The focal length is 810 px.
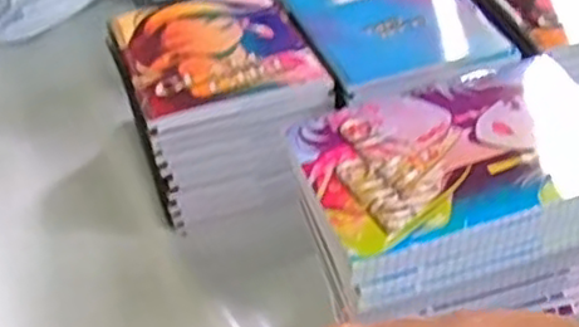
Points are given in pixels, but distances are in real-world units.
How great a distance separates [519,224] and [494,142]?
6.9 cm

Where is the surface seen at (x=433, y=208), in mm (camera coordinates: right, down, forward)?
(83, 25, 456)

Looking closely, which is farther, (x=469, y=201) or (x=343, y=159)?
(x=343, y=159)

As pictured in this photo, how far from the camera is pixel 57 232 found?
2.385 feet

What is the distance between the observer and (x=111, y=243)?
70.1cm

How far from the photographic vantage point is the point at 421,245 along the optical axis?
17.18 inches

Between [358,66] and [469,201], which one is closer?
[469,201]

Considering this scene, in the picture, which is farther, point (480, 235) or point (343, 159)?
point (343, 159)

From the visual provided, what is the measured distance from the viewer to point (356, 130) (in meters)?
0.530

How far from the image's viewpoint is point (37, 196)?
2.539ft

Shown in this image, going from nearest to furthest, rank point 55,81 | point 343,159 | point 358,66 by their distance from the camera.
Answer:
point 343,159, point 358,66, point 55,81

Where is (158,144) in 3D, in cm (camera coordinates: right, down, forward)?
(-10.2, -1.5, 65.5)

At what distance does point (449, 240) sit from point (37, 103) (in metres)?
0.597

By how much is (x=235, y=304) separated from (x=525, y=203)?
0.258 meters

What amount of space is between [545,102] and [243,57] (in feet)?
0.934

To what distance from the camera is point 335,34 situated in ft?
2.378

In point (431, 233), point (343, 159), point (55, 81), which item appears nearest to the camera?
point (431, 233)

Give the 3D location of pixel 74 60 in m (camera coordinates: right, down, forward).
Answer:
(-0.245, -0.116, 0.968)

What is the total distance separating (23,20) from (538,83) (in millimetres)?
708

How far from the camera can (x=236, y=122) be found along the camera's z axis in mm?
670

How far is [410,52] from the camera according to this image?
0.689 m

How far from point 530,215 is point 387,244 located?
0.278 feet

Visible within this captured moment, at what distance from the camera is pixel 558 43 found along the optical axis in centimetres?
73.6
